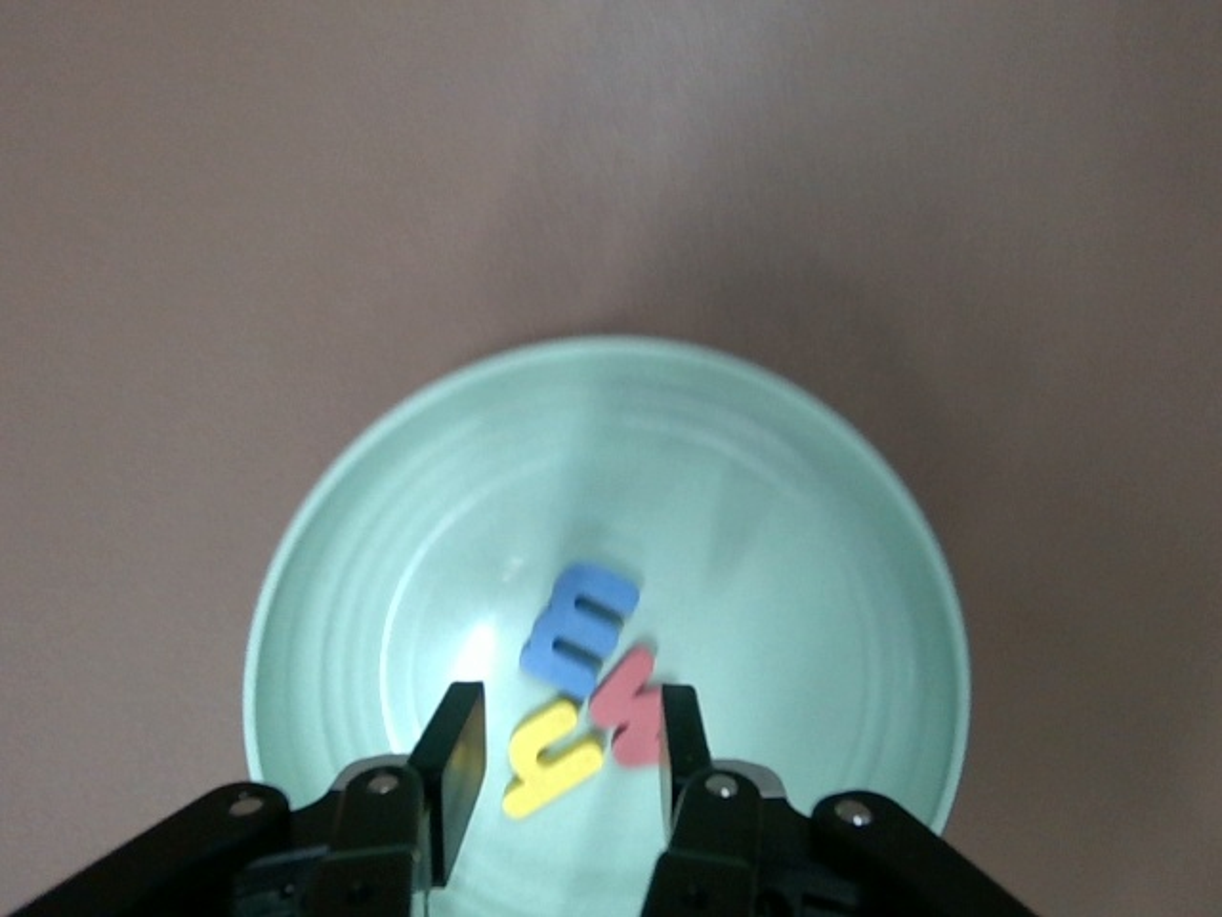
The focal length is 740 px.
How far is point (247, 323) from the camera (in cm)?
22.2
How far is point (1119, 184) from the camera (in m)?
0.232
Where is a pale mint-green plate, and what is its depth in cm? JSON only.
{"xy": [663, 463], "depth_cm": 22.2}
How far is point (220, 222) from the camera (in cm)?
22.1
